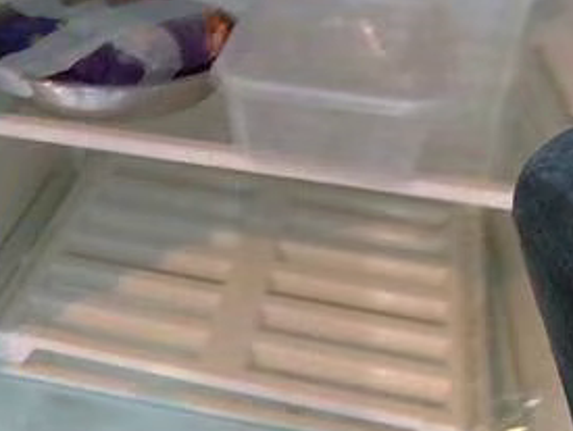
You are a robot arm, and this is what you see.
Measured from the camera, the spot at pixel [246, 302] is 585 mm away.
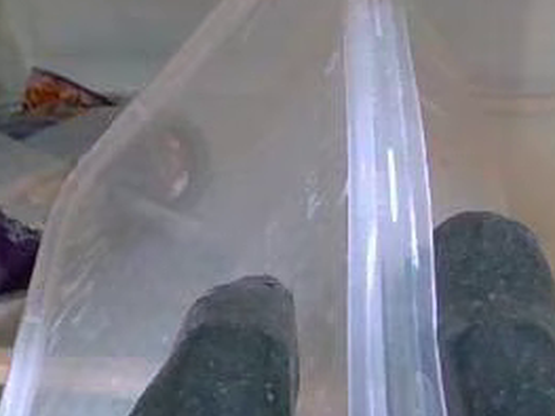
Measured from the camera, the spot at pixel [534, 252] is 90 mm away.
